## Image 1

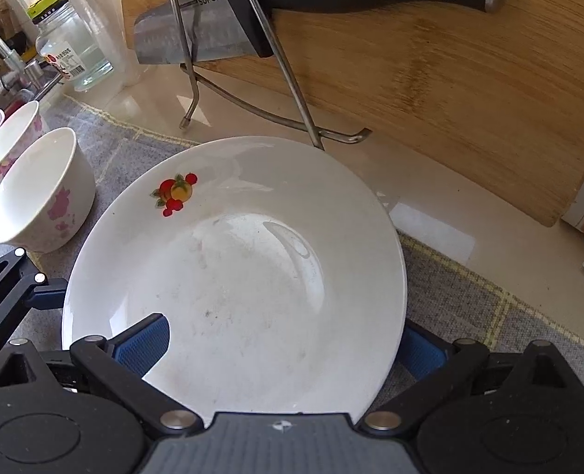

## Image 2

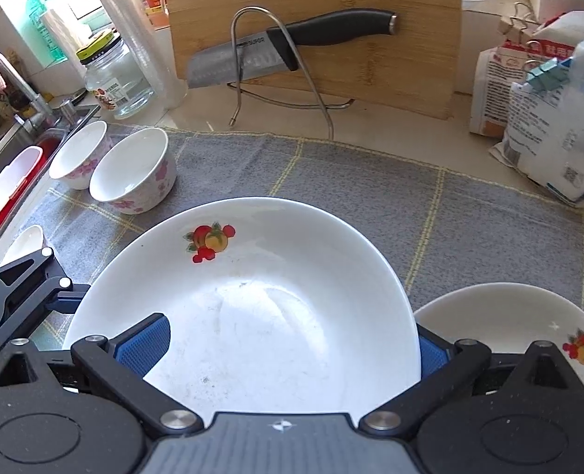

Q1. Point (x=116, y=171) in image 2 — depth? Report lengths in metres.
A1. 0.382

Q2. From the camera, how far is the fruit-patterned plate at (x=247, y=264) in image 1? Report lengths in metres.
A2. 0.186

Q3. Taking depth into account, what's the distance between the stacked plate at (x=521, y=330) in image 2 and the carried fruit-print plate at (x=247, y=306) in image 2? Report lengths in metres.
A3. 0.181

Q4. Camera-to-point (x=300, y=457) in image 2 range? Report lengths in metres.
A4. 0.048

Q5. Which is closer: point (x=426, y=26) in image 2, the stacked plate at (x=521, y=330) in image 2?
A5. stacked plate at (x=521, y=330) in image 2

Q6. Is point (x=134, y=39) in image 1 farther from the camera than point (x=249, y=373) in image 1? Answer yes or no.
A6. yes

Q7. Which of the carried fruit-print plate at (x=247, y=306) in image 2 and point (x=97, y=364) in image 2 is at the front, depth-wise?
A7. point (x=97, y=364) in image 2

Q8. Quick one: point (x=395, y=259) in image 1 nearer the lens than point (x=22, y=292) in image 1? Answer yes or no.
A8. yes

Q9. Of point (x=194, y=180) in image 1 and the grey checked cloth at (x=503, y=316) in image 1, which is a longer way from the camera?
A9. point (x=194, y=180) in image 1

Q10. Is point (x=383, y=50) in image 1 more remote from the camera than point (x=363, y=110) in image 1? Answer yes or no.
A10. no

